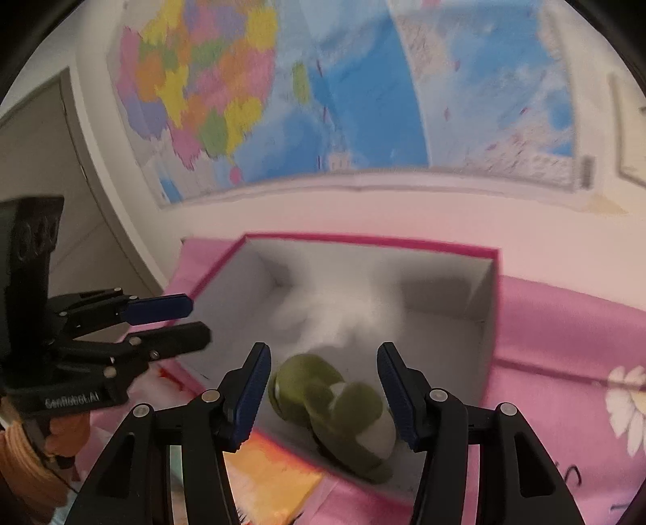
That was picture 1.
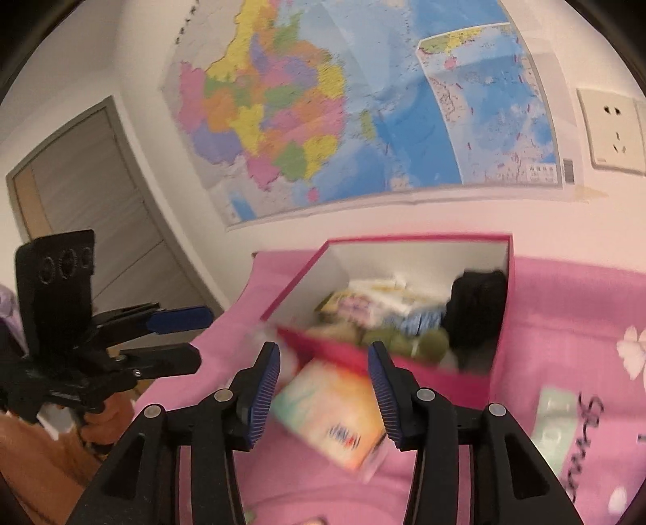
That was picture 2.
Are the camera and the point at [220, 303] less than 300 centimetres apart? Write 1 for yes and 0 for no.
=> 1
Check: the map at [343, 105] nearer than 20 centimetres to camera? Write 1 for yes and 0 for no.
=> 0
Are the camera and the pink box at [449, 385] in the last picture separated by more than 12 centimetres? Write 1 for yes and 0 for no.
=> 1
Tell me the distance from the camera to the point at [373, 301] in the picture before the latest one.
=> From where the picture was taken, the point at [373, 301] in the picture before the latest one is about 26.6 centimetres away.
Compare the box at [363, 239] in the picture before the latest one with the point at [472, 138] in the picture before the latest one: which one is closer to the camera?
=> Between the point at [472, 138] in the picture before the latest one and the box at [363, 239] in the picture before the latest one, the nearer to the camera turns out to be the point at [472, 138] in the picture before the latest one.
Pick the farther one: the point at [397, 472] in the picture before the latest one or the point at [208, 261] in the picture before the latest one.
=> As for the point at [397, 472] in the picture before the latest one and the point at [208, 261] in the picture before the latest one, the farther away is the point at [208, 261] in the picture before the latest one.
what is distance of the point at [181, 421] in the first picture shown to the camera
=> The camera is separated from the point at [181, 421] in the first picture shown by 6.4 centimetres.
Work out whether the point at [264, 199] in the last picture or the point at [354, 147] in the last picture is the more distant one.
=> Of the point at [264, 199] in the last picture and the point at [354, 147] in the last picture, the one with the larger depth is the point at [264, 199] in the last picture.
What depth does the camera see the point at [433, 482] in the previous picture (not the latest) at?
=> The range from the camera to the point at [433, 482] in the previous picture (not the latest) is 4.0 centimetres.
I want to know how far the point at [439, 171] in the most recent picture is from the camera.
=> Seen from the camera, the point at [439, 171] in the most recent picture lies at a depth of 26.5 centimetres.
